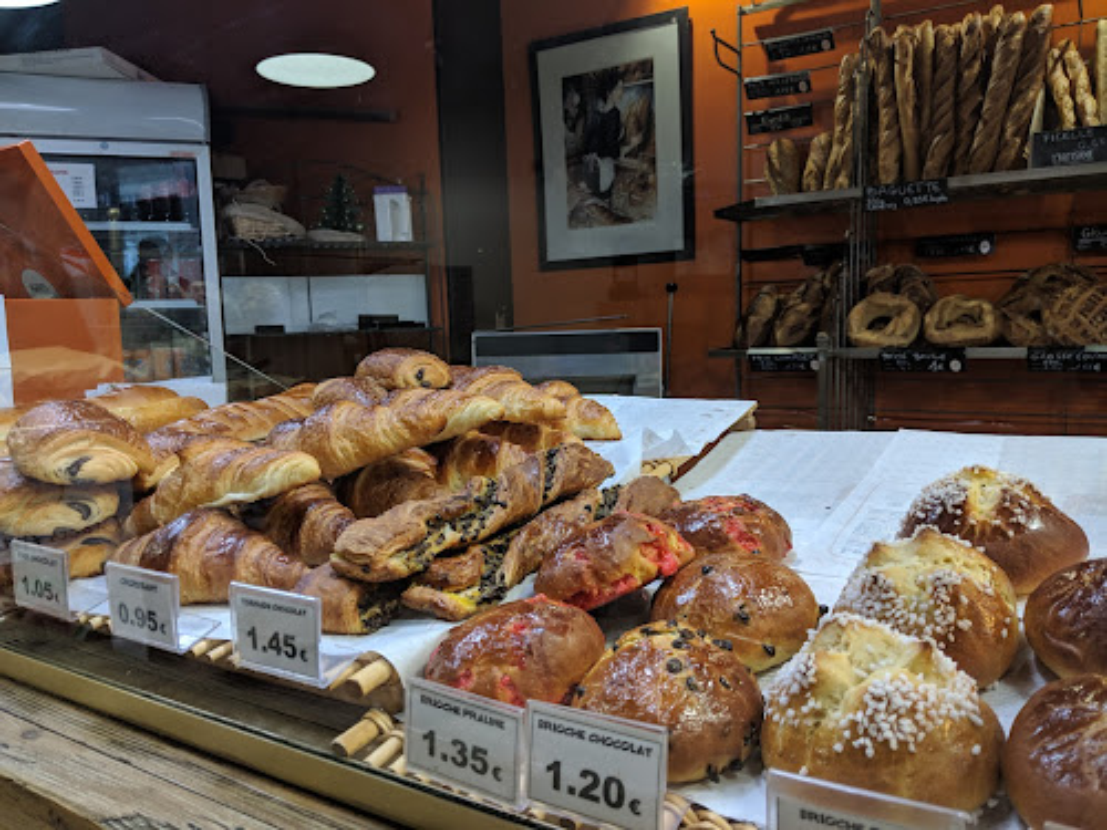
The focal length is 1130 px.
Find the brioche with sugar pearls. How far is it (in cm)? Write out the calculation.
Pixel: (882, 716)
Opposite edges: (776, 678), (997, 760)
Span in the image = √((997 - 776)² + (760 - 678)²) = 236 px
Real span ≈ 11.5 cm
Depth = focal length · real span / span in the image = 1130 · 11.5 / 236 = 55.1 cm
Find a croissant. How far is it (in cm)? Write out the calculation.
Pixel: (211, 556)
Opposite edges: (120, 545), (306, 567)
Span in the image = √((306 - 120)² + (567 - 545)²) = 187 px
Real span ≈ 12.9 cm
Depth = focal length · real span / span in the image = 1130 · 12.9 / 187 = 78.0 cm
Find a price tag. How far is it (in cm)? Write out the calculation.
Pixel: (466, 740)
Opposite edges: (408, 700), (521, 786)
Span in the image = √((521 - 408)² + (786 - 700)²) = 142 px
Real span ≈ 6.9 cm
Depth = focal length · real span / span in the image = 1130 · 6.9 / 142 = 54.9 cm
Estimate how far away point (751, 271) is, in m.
1.149
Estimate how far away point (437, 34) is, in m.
1.067
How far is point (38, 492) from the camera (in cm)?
82.8
